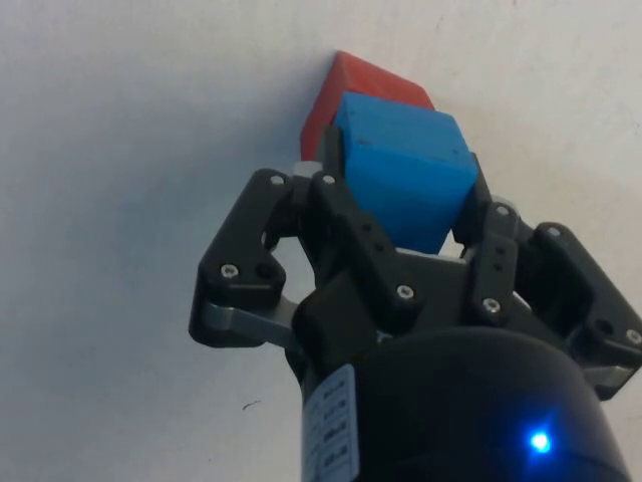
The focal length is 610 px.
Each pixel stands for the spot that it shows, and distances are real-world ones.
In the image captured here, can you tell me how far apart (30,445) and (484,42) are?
414 millimetres

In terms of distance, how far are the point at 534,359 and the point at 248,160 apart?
0.239 meters

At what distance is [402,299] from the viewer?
137mm

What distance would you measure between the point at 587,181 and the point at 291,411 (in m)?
0.255

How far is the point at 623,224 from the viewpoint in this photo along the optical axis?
370mm

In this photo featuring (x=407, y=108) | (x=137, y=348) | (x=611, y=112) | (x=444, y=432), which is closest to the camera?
(x=444, y=432)

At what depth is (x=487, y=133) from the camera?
33.0 cm

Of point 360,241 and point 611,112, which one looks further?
point 611,112

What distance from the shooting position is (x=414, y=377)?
0.113 metres

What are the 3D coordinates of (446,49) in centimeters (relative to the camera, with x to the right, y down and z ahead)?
(6.1, -9.9, 30.2)

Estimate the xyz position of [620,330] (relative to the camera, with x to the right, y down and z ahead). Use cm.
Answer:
(7.5, 2.0, 15.6)

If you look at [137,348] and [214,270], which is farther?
[137,348]

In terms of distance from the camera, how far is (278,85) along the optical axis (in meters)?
0.308

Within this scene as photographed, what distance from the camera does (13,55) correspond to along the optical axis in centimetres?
29.3

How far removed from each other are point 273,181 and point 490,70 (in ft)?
0.556

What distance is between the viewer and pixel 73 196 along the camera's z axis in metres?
0.338

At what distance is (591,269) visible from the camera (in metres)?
0.177

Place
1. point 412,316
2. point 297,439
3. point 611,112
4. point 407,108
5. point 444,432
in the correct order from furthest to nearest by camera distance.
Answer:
point 297,439 > point 611,112 > point 407,108 > point 412,316 > point 444,432

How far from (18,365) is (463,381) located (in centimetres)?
37.8

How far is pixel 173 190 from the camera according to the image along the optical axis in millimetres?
339

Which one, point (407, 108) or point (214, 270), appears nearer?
point (214, 270)

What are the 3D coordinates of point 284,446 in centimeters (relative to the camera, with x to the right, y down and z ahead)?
(-3.0, 15.0, 47.3)

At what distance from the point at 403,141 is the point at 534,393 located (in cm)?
12.6
